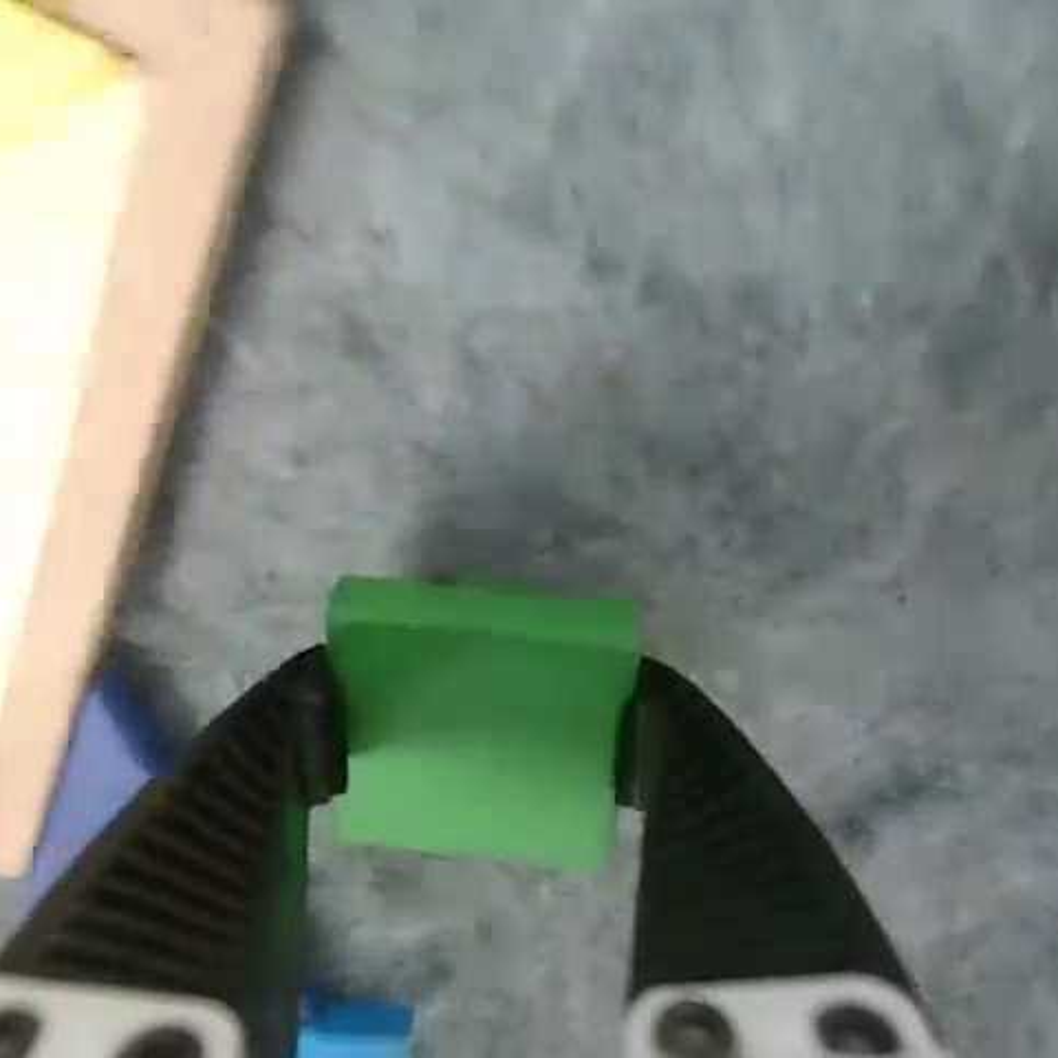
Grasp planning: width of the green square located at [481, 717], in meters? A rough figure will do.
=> 0.03 m
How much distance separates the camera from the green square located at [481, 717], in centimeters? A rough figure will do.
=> 12 cm
